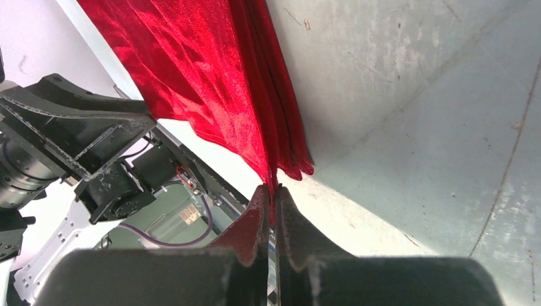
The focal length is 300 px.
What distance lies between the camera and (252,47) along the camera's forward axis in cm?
10.3

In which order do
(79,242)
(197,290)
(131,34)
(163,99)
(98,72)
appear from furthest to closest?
(98,72), (79,242), (163,99), (131,34), (197,290)

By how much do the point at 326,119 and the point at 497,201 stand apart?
0.055m

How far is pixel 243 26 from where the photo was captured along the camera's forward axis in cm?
10.0

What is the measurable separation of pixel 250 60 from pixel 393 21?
54 mm

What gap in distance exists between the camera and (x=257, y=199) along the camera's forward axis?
11.8 cm

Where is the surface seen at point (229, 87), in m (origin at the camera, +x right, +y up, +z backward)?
(-0.020, 0.032, -0.144)

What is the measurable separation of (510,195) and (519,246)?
1.7 cm

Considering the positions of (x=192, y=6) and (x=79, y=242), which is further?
(x=79, y=242)

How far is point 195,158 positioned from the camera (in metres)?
0.418

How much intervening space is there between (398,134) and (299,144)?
0.051m

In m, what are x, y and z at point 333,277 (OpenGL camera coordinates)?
(0.007, -0.013, -0.031)

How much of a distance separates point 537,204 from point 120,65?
0.485 meters

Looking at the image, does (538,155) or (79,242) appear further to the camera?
(79,242)

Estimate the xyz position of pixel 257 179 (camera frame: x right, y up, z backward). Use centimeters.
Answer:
(-1.0, -2.1, -23.8)

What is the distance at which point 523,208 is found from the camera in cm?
6.6

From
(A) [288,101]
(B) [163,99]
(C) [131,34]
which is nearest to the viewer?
(A) [288,101]

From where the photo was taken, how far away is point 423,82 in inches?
2.61

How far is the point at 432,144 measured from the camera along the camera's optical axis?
0.075 meters

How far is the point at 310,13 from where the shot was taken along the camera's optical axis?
0.080m

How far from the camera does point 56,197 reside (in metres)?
0.714

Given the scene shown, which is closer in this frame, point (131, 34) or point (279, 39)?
point (279, 39)
